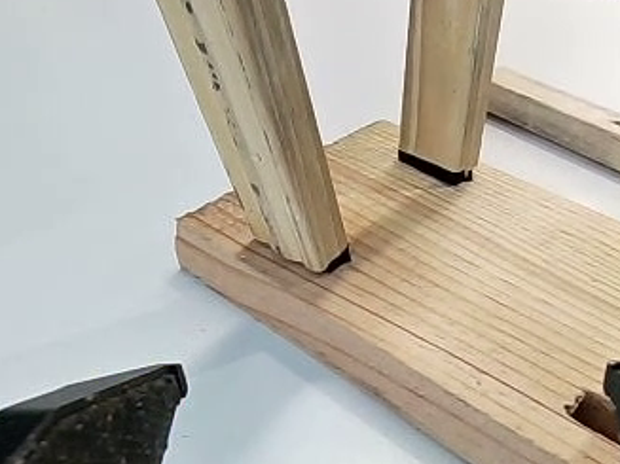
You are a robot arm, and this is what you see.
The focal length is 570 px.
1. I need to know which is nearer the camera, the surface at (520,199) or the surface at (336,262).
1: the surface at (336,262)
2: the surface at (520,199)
1
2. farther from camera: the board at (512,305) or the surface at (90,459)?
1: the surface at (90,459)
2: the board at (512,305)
2
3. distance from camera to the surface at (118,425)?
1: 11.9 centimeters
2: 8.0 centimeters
2
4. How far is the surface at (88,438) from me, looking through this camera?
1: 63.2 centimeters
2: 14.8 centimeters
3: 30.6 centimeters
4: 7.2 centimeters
4
